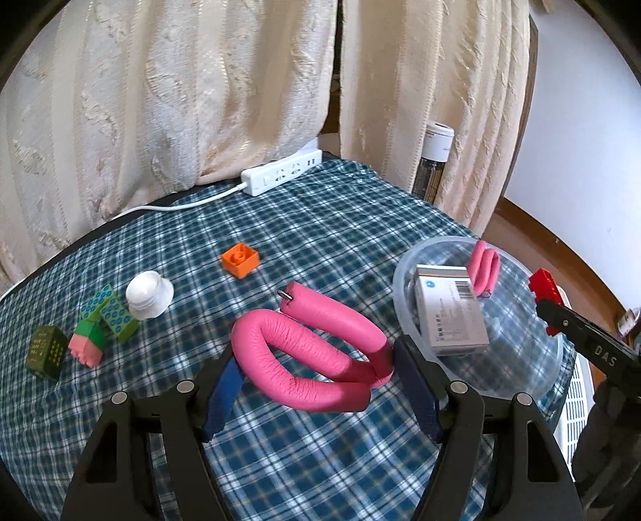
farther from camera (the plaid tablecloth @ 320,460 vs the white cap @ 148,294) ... white cap
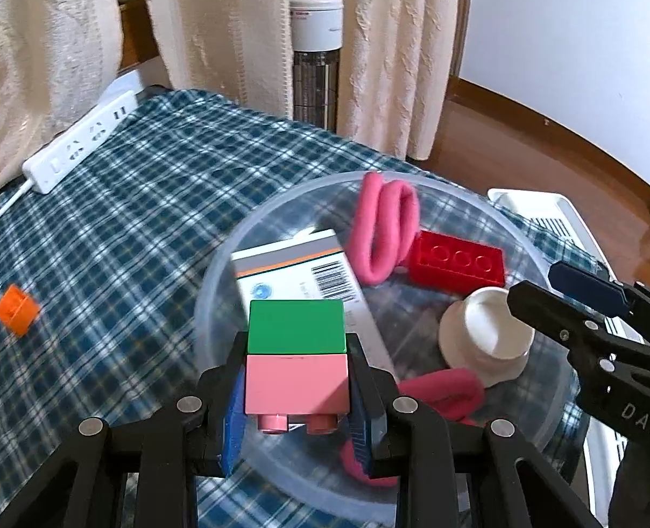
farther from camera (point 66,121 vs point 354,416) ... point 66,121
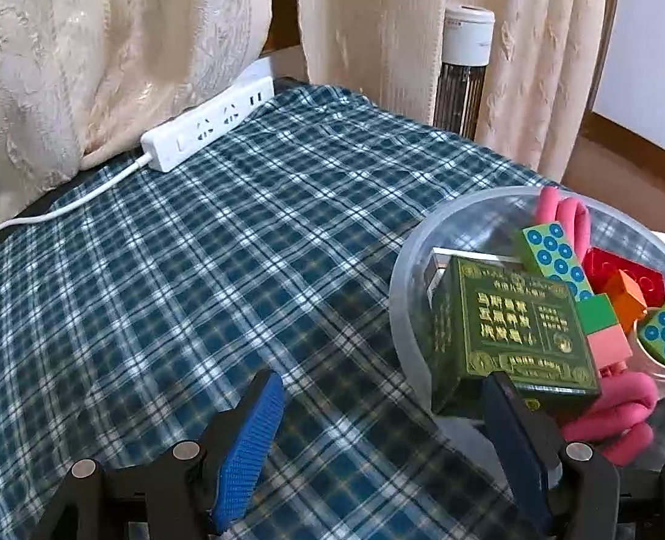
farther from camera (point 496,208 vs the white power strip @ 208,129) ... white power strip @ 208,129
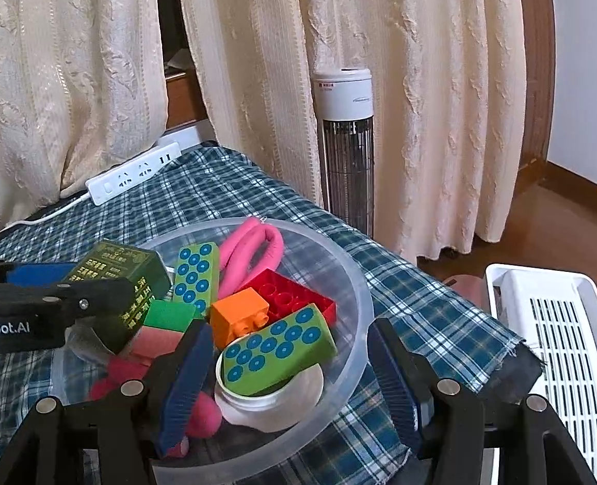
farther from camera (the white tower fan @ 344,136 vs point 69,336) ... white tower fan @ 344,136
